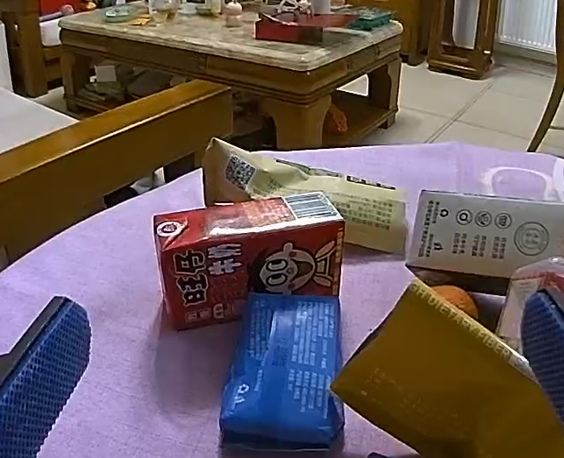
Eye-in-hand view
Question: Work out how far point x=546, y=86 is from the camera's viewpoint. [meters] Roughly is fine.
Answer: Point x=546, y=86 sits about 2.95m away.

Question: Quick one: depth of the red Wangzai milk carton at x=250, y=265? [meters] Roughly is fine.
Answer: 0.28m or so.

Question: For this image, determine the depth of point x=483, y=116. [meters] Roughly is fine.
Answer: That's 2.53m.

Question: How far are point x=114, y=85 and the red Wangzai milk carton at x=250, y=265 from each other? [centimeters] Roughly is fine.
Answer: It comes to 238cm.

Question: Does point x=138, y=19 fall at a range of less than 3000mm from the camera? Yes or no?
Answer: Yes

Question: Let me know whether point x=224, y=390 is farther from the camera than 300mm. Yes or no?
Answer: No

